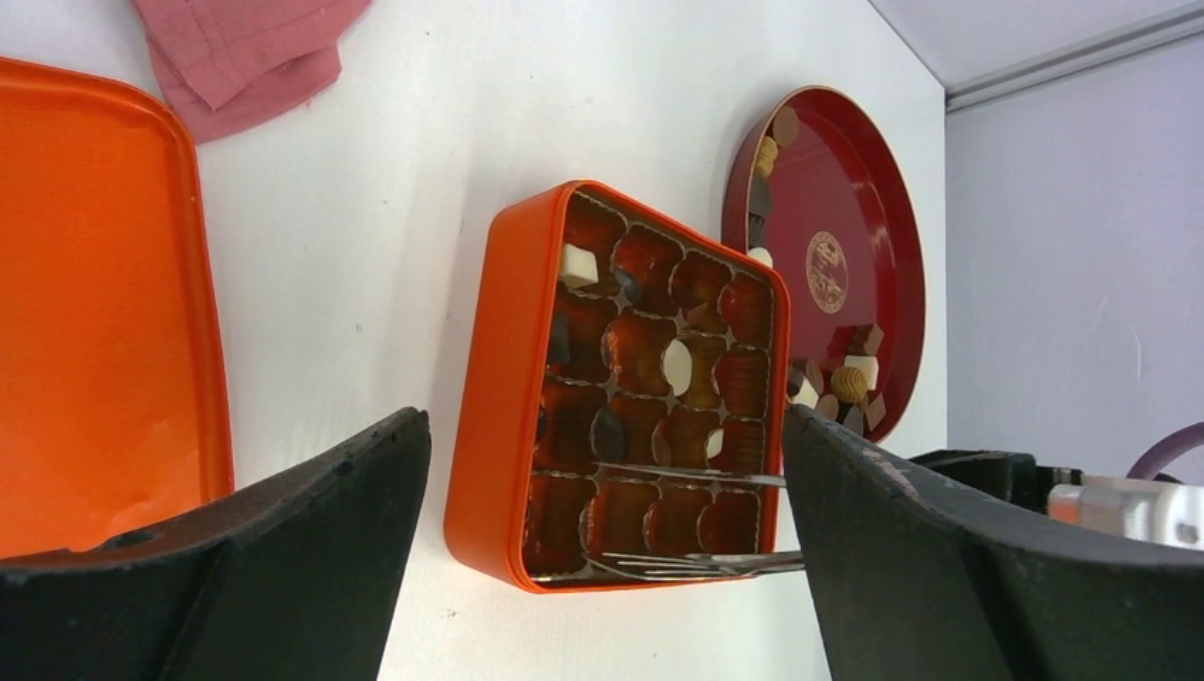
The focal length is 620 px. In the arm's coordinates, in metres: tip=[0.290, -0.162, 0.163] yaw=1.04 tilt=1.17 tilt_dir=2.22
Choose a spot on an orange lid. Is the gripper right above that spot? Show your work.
Orange lid: at (114, 419)
Spot straight below the gripper: (369, 423)
Error right in the image ≈ -0.087 m
Error up in the image ≈ 0.001 m
Image right, in the arm's axes = (cos(yaw), sin(yaw)) = (cos(1.04), sin(1.04)) = (0.506, 0.862)
Image up, in the arm's axes = (-sin(yaw), cos(yaw)) = (-0.862, 0.506)
Move = error right * image right + error up * image up = -0.087 * (0.506, 0.862) + 0.001 * (-0.862, 0.506) = (-0.045, -0.074) m
Target = tip + move = (0.290, -0.162) + (-0.045, -0.074) = (0.245, -0.236) m
Length of the move = sqrt((-0.045)^2 + (-0.074)^2) = 0.087 m
Lined up (within 0.02 m)? 0.087 >= 0.02, so no
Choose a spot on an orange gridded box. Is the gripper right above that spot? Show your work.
Orange gridded box: at (545, 510)
Spot straight below the gripper: (369, 423)
Error right in the image ≈ 0.075 m
Error up in the image ≈ -0.041 m
Image right, in the arm's axes = (cos(yaw), sin(yaw)) = (cos(1.04), sin(1.04)) = (0.506, 0.862)
Image up, in the arm's axes = (-sin(yaw), cos(yaw)) = (-0.862, 0.506)
Move = error right * image right + error up * image up = 0.075 * (0.506, 0.862) + (-0.041) * (-0.862, 0.506) = (0.073, 0.044) m
Target = tip + move = (0.290, -0.162) + (0.073, 0.044) = (0.363, -0.118) m
Length of the move = sqrt(0.073^2 + 0.044^2) = 0.085 m
Lined up (within 0.02 m)? 0.085 >= 0.02, so no
